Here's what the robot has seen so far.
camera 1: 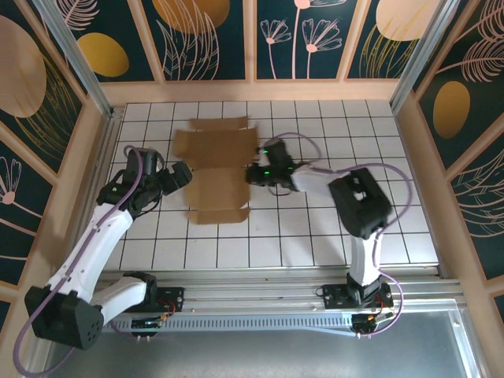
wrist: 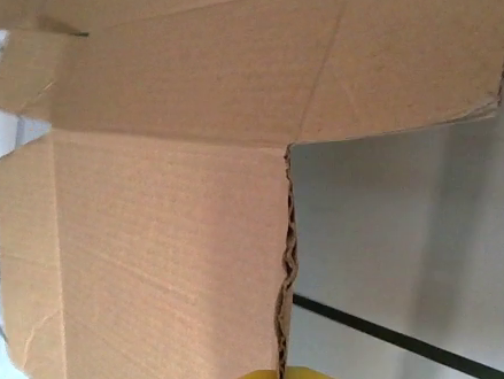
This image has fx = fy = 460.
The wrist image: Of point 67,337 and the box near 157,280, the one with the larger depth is point 67,337.
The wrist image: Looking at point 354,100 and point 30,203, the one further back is point 30,203.
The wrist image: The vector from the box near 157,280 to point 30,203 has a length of 10.3 cm.
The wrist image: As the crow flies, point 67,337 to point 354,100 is 18.2 cm.
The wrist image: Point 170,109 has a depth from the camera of 16.0 cm.
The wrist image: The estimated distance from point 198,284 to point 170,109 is 6.1 cm.
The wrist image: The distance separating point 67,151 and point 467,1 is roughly 16.8 cm.
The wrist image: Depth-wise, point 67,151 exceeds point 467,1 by 10.6 cm.
